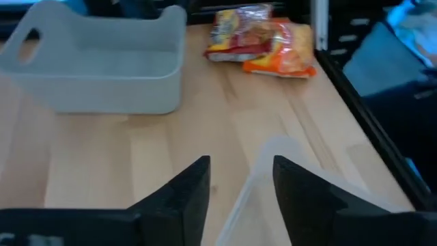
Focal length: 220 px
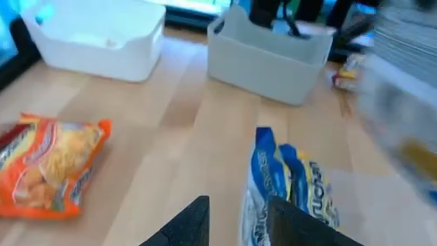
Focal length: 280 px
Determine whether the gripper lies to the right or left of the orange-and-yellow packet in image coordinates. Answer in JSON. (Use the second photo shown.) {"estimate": "right"}
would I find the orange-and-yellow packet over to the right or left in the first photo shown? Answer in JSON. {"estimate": "right"}
